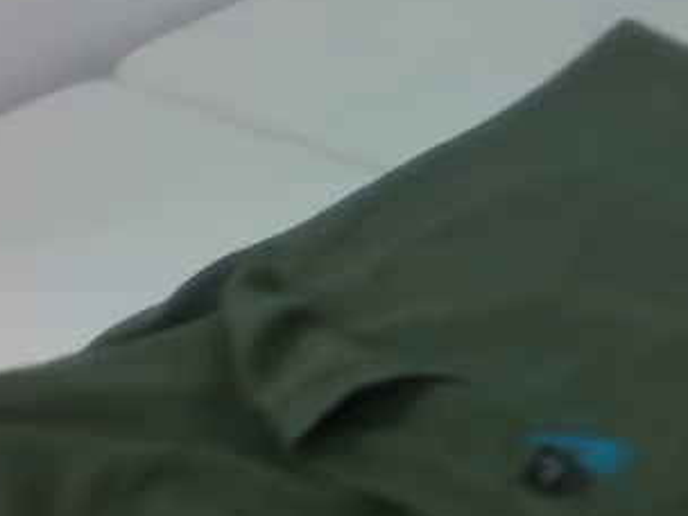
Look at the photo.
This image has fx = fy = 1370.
Query: Which is farther away in this picture, the point at (182, 200) or the point at (487, 381)?
Result: the point at (182, 200)
Query: i need the depth for the point at (26, 315)
Result: 61.6 centimetres
Query: How far into the scene is the point at (272, 424), counting from the camera?
Result: 49.6 centimetres
Query: distance from camera to the point at (542, 356)?
Result: 49.3 centimetres
